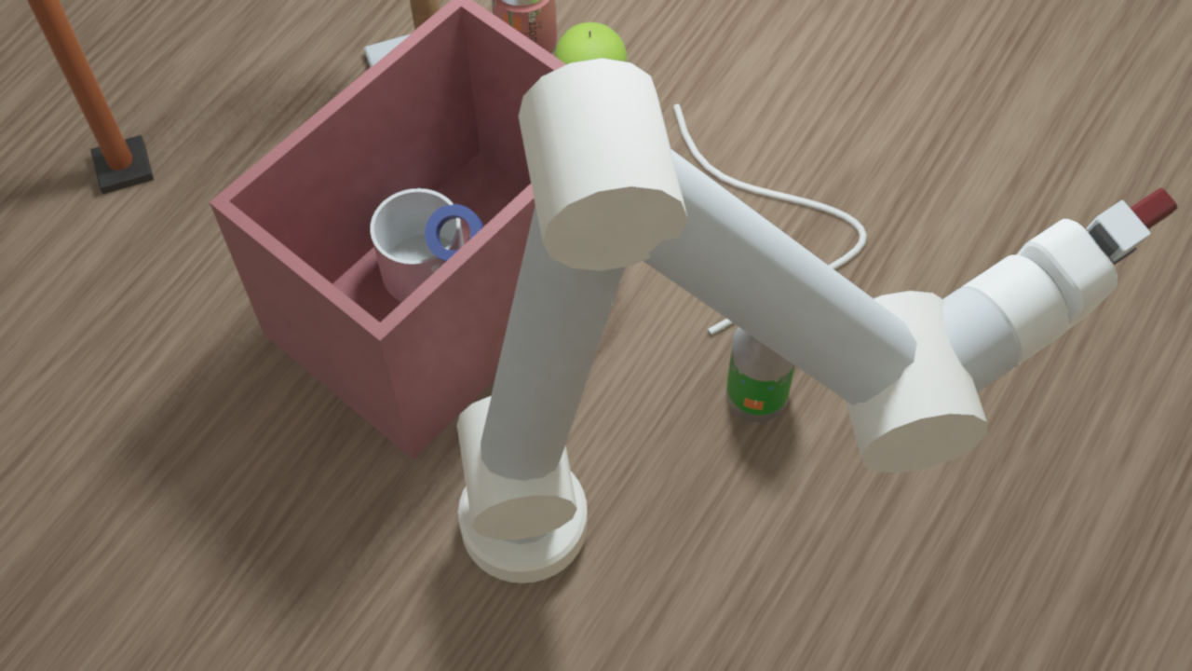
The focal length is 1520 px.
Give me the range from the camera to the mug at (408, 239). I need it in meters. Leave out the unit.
1.49
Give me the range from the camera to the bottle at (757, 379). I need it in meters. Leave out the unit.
1.32
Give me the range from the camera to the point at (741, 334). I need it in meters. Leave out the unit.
1.32
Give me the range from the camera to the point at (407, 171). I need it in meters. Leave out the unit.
1.46
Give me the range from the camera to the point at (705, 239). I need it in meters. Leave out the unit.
0.90
